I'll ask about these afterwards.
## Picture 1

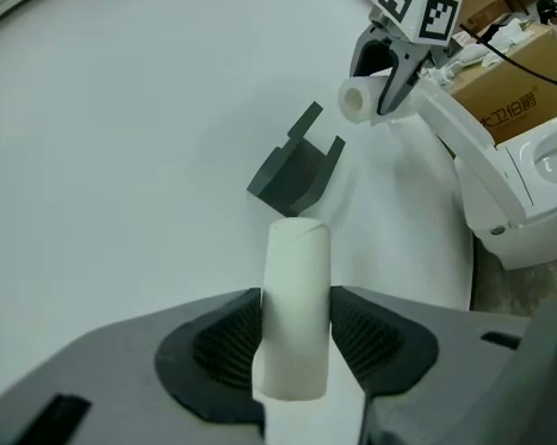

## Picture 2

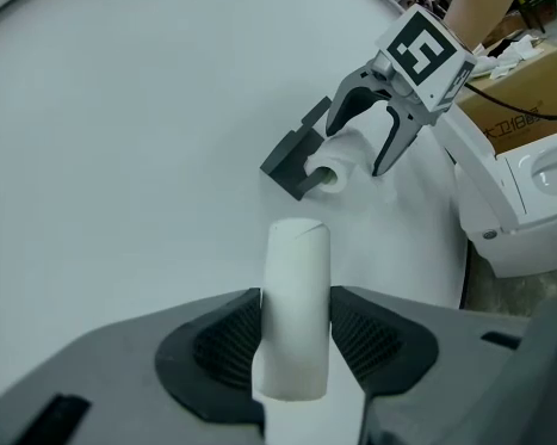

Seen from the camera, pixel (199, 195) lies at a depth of 273 mm.
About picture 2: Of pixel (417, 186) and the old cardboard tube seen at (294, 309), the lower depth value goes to the old cardboard tube seen at (294, 309).
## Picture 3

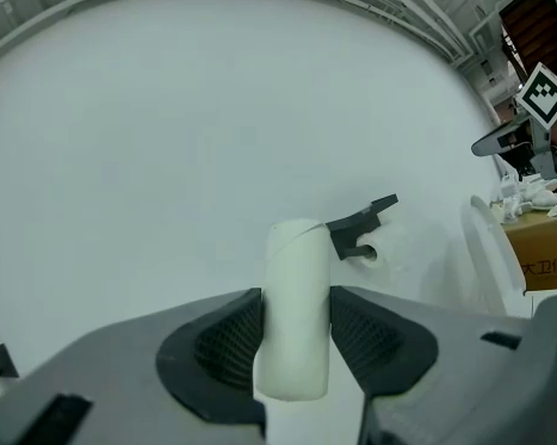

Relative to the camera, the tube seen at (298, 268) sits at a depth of 114 mm.
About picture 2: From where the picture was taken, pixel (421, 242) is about 487 mm away.
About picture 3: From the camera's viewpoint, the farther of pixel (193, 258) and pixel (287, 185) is pixel (287, 185).
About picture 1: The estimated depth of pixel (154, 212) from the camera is 233 mm.
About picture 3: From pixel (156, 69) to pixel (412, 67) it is 1644 mm.
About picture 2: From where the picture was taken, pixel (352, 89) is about 183 mm away.
